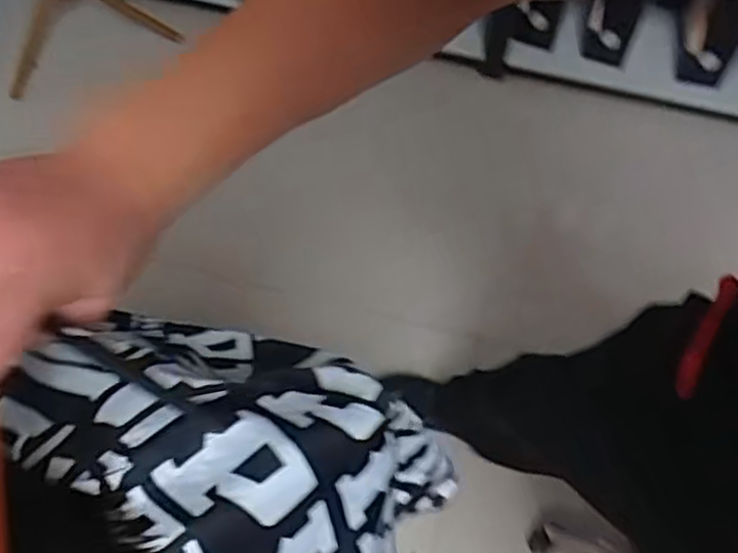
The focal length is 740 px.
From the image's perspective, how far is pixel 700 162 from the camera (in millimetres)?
1576

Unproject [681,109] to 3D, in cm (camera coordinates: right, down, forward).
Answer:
(66.4, -35.6, 155.0)

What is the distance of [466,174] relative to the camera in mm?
1518

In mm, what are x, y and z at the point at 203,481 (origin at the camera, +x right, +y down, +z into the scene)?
(-85, 106, 386)

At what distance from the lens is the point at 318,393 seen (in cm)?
48.2

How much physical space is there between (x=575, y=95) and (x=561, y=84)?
43mm

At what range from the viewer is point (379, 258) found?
4.942ft

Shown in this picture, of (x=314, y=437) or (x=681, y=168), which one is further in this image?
(x=681, y=168)

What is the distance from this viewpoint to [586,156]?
157.0 cm

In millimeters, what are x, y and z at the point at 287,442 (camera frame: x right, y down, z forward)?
(-46, 95, 425)

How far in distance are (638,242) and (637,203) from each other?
8.6 cm

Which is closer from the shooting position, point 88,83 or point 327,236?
point 327,236

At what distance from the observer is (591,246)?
162.2 centimetres

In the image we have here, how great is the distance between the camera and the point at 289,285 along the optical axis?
1.38m

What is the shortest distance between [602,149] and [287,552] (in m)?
1.35

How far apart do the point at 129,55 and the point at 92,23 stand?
0.337 feet

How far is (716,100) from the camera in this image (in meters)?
1.54

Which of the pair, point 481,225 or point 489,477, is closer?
point 489,477

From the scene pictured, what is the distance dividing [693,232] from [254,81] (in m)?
1.45

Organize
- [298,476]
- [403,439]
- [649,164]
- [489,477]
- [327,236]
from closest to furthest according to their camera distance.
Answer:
[298,476] < [403,439] < [489,477] < [327,236] < [649,164]

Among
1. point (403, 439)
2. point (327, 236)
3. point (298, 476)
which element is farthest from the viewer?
point (327, 236)

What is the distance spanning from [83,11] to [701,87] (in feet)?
4.27

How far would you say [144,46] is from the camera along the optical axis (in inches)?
64.41
